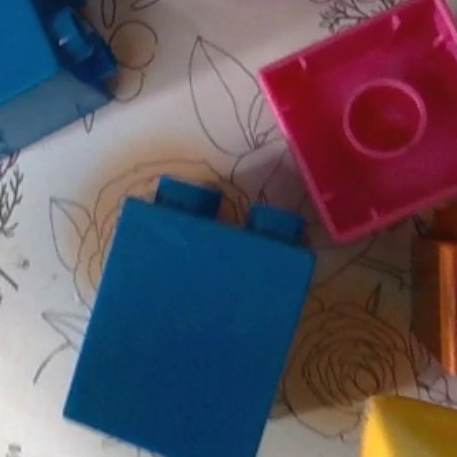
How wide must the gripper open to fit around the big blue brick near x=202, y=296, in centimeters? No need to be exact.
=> 3 centimeters
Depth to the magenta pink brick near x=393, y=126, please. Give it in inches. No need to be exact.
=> 4 inches
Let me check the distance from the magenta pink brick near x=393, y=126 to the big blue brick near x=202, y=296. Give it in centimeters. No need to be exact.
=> 4 centimeters
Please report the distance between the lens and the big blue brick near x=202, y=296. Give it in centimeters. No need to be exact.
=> 10 centimeters
